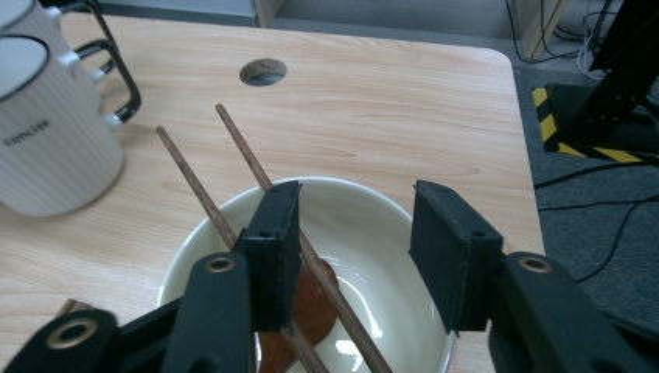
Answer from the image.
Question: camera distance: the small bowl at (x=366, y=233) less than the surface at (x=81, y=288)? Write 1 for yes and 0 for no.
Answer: 1

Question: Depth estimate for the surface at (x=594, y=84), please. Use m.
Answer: 1.238 m.

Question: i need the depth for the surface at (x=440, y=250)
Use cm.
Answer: 8.3 cm.

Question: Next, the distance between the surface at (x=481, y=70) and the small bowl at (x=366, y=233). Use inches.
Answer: 9.8 in.

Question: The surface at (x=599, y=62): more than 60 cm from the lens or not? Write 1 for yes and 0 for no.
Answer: 1

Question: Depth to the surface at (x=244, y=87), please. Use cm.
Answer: 33.5 cm.

